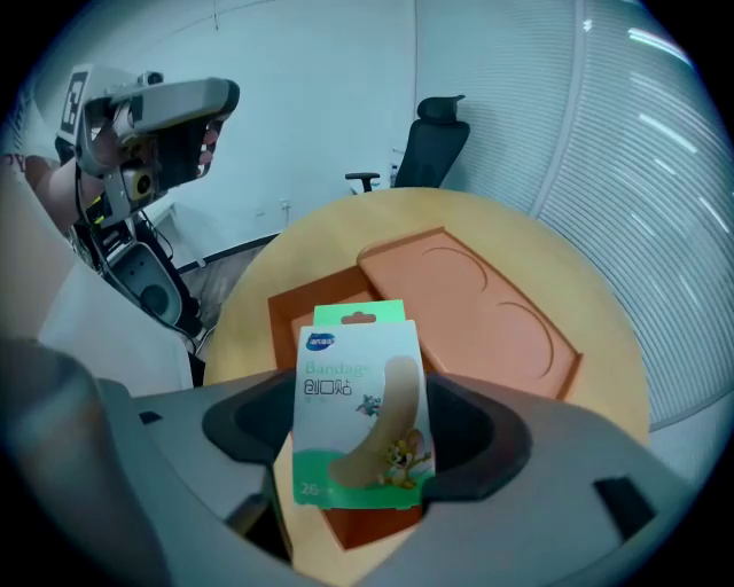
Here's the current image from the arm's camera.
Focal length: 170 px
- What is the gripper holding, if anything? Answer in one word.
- Bandages
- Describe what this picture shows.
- A gripper holds a bandage box with cartoon characters on it above a round wooden table with an open orange-brown box, while another gripper device is held up at the left and an office chair stands behind the table.
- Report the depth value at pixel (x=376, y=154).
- roughly 4.6 ft
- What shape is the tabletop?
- The tabletop is round.
